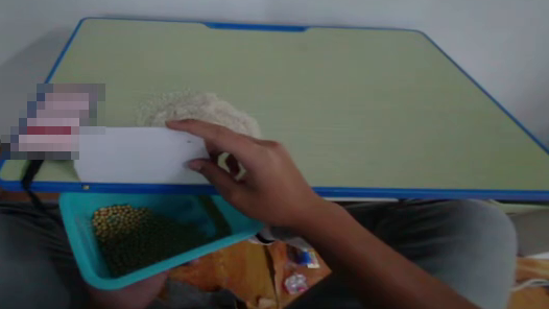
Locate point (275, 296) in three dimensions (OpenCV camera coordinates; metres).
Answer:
(-0.012, 0.480, 0.925)

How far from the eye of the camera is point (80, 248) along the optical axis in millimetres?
287

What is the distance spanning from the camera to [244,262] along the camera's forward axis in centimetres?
95.7

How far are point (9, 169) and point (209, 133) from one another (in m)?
0.224

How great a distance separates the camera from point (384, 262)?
11.91 inches

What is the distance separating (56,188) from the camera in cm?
29.0

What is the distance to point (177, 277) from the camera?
2.950 ft

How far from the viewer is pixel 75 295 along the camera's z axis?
364mm

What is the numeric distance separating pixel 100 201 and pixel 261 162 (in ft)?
0.896

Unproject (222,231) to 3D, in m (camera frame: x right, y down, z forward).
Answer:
(-0.069, 0.128, 0.426)

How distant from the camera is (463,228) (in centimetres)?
53.2

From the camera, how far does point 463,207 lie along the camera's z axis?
557mm

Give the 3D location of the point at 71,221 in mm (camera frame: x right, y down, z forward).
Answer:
(-199, 89, 297)

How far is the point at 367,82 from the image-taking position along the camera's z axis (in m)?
0.678
